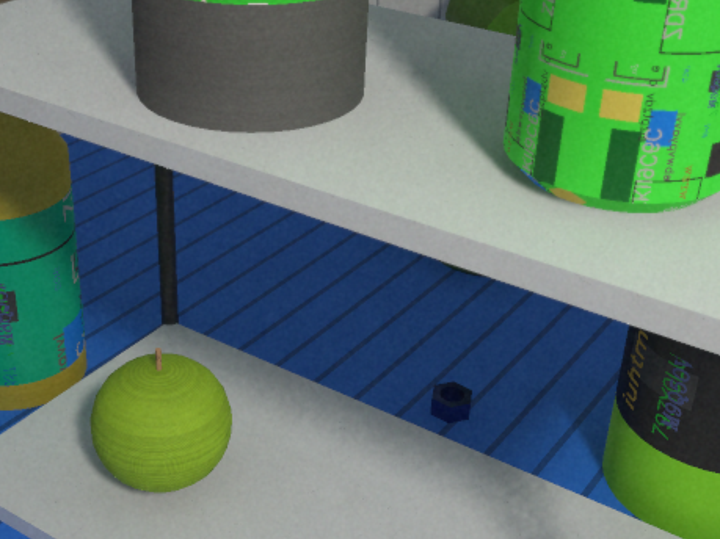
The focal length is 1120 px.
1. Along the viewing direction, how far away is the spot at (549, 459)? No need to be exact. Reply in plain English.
In camera coordinates, the spot at (549, 459) has a depth of 54 centimetres.
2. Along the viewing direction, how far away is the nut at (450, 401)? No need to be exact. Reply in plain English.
In camera coordinates, the nut at (450, 401) has a depth of 56 centimetres.
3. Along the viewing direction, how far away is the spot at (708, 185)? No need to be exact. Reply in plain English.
In camera coordinates, the spot at (708, 185) has a depth of 30 centimetres.
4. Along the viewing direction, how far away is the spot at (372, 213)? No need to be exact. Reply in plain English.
In camera coordinates, the spot at (372, 213) has a depth of 30 centimetres.
